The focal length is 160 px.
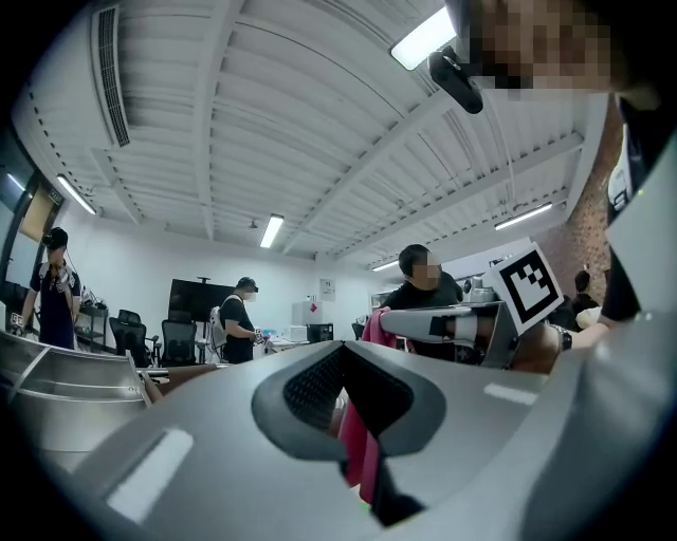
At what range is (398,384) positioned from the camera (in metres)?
0.058

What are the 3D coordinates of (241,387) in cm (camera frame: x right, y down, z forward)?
(-4.0, 5.2, 5.0)

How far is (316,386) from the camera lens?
2.92 inches

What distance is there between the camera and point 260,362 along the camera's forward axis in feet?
0.233

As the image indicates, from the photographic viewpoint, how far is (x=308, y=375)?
0.225 feet

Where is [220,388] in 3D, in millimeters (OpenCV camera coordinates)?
(-49, 52, 46)

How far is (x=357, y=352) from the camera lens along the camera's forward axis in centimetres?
9.2

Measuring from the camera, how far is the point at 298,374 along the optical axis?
0.208ft

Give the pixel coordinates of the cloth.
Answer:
(360, 445)

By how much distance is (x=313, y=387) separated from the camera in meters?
0.072

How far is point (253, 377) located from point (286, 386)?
0.016m

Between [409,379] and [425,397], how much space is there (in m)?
0.012

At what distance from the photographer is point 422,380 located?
0.054 m
